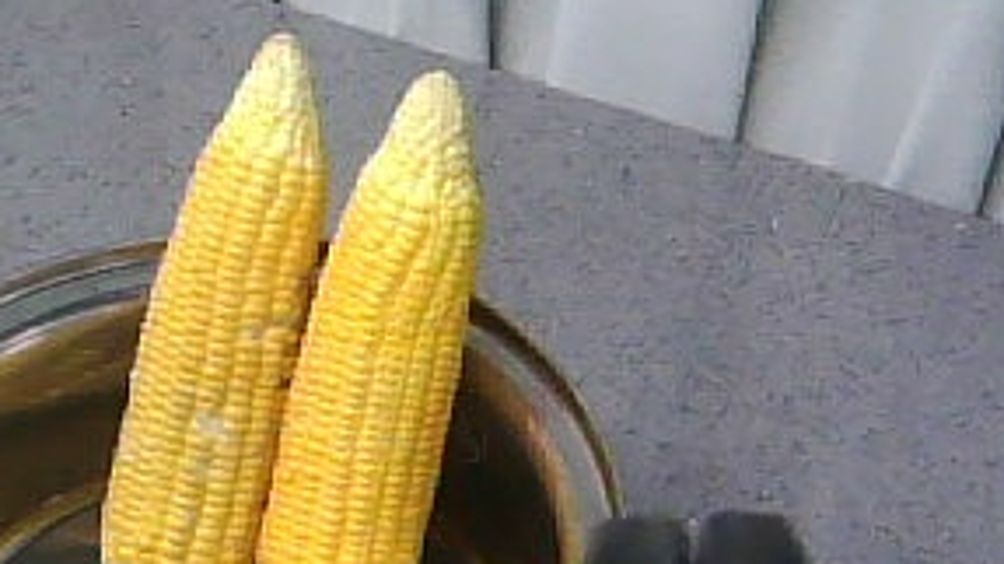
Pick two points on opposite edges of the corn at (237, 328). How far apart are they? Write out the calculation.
Physical size ≈ 4.4 cm
Endpoints: (149, 309), (296, 341)
Size in the image = √((296 − 149)² + (341 − 309)²) = 150 px
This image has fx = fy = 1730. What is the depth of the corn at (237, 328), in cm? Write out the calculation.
Depth = focal length × physical size ÷ size in the image = 1730 × 4.4 ÷ 150 = 50.7 cm
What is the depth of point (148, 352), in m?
0.52
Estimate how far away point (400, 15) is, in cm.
85.2
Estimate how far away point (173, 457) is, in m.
0.52
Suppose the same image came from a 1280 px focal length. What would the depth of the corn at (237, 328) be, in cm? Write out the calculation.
Depth = focal length × physical size ÷ size in the image = 1280 × 4.4 ÷ 150 = 37.5 cm
